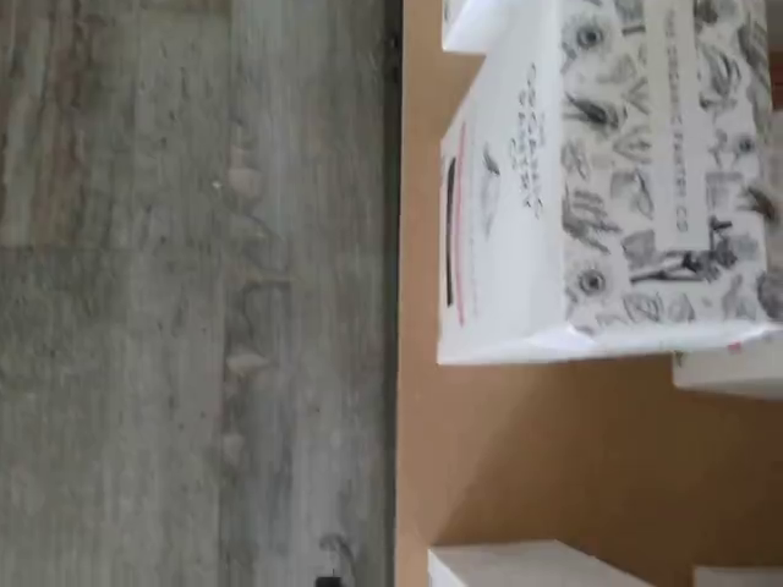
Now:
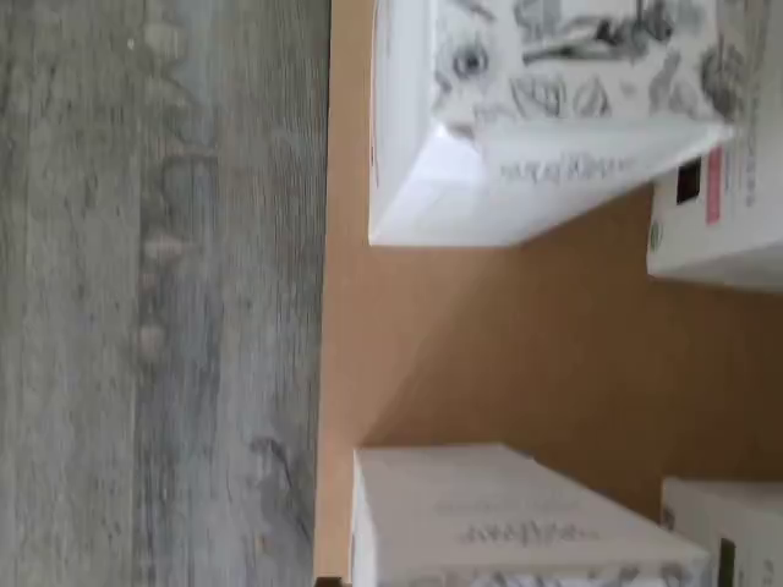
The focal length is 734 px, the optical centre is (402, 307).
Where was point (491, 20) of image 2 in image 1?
[605, 252]
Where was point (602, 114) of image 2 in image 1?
[690, 320]
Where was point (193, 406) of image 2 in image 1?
[270, 506]
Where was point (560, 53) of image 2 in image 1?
[657, 276]
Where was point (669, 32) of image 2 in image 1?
[733, 261]
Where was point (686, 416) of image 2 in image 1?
[716, 511]
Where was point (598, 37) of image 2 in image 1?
[684, 265]
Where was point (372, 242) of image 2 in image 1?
[441, 362]
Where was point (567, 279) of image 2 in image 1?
[607, 392]
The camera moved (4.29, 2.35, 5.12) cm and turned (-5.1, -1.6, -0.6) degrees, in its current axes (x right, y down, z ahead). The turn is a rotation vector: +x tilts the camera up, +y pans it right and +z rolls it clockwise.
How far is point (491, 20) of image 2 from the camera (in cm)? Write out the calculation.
Same point in image 1: (605, 252)
Lens distortion: small
Without the rotation = (605, 252) rotated by (5.1, 1.6, 0.6) degrees = (630, 187)
Disparity in y = 187 - 20 = 167 px
Pixels from centre = 187 - 307 = -120 px
Depth = (focal length * move down - pixels from centre * move ahead) / disparity = (734 * 2.35 - (-120) * 5.12) / 167 = (1724.9 - (-614.4)) / 167 = 2339.3 / 167 = 14.0 cm
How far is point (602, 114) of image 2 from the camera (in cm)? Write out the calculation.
Same point in image 1: (690, 320)
Lens distortion: small
Without the rotation = (690, 320) rotated by (5.1, 1.6, 0.6) degrees = (715, 258)
Disparity in y = 258 - 114 = 144 px
Pixels from centre = 258 - 307 = -49 px
Depth = (focal length * move down - pixels from centre * move ahead) / disparity = (734 * 2.35 - (-49) * 5.12) / 144 = (1724.9 - (-250.88)) / 144 = 1975.78 / 144 = 13.7 cm
